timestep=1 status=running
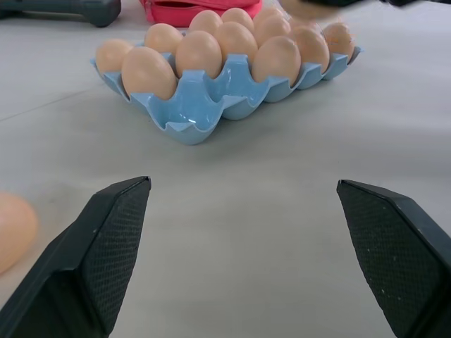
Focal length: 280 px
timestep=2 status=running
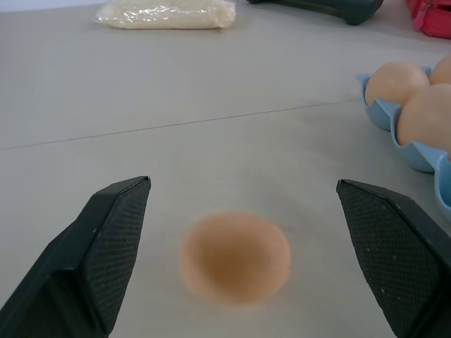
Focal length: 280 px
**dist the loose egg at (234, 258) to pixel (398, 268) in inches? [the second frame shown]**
2.8

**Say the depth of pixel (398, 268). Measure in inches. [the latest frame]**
2.6

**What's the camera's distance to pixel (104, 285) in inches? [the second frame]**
2.5

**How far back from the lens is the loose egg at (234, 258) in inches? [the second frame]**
4.9

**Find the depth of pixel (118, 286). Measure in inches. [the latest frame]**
2.8

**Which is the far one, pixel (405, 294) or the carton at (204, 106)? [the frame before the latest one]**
carton at (204, 106)

